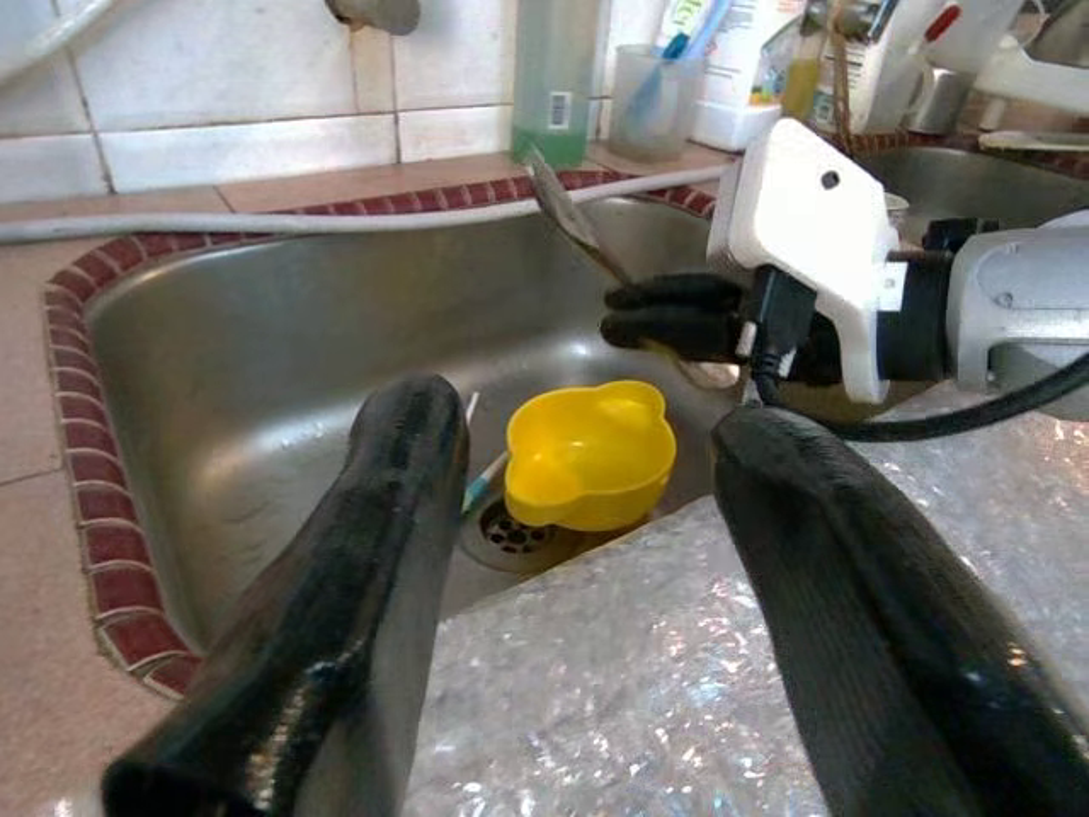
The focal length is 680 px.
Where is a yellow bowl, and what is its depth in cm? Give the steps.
Pixel: (586, 450)
Edge pixels: (506, 457), (676, 457)
Size in the image = 676 - 506 = 170 px
True size ≈ 10.5 cm
Distance = focal length * true size / size in the image = 680 * 10.5 / 170 = 42.0 cm
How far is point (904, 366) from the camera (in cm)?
23.4
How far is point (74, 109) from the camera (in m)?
0.38
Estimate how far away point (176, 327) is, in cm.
37.0
